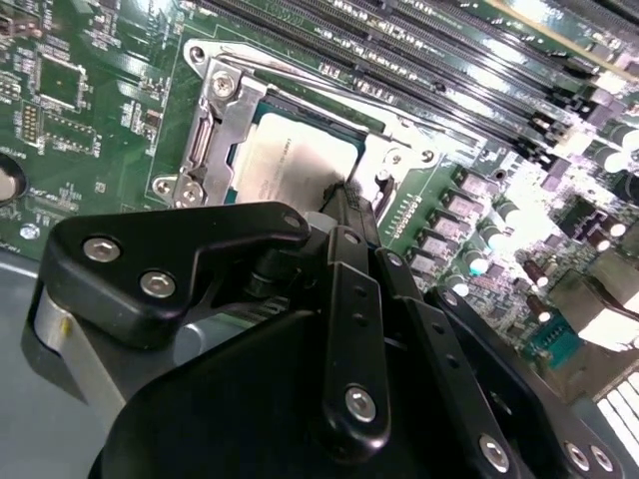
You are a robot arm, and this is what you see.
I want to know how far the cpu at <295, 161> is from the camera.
15.3 cm.

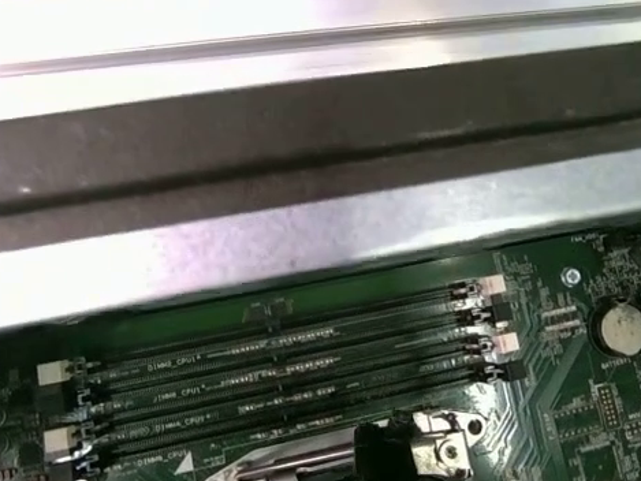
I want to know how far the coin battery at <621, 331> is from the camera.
20.4 cm.

